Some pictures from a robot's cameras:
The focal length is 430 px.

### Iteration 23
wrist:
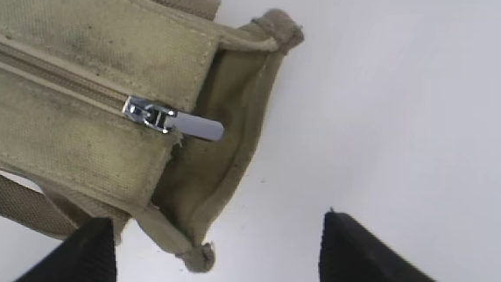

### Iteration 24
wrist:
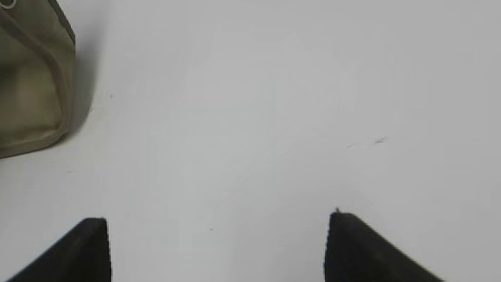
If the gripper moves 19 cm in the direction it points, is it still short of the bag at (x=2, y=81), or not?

yes

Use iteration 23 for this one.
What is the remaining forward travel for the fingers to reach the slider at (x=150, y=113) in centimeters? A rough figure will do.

around 7 cm

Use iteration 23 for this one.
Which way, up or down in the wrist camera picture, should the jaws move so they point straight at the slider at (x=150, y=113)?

up

